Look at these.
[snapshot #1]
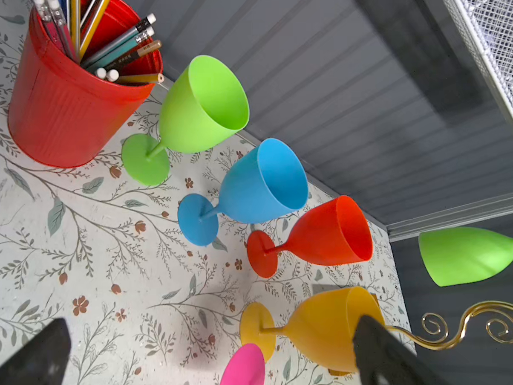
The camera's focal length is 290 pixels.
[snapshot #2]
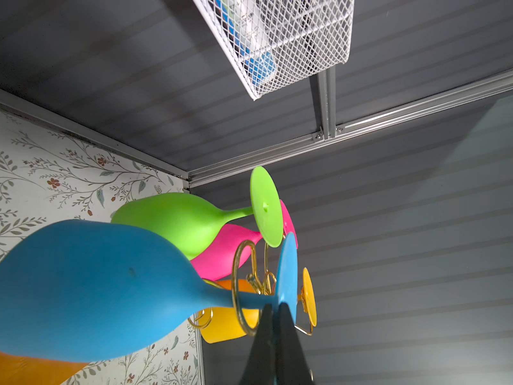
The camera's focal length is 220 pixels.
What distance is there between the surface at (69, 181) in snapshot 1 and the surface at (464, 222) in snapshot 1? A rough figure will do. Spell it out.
Ninety-nine centimetres
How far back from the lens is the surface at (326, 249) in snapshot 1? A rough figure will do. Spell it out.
Forty centimetres
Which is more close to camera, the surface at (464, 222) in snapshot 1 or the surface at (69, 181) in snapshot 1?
The surface at (69, 181) in snapshot 1
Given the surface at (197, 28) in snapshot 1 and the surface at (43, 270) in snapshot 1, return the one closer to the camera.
The surface at (43, 270) in snapshot 1
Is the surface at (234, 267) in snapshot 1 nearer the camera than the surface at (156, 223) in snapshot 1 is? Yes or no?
No
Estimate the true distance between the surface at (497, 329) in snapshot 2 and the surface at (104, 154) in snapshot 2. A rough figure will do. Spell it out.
Eighty-eight centimetres
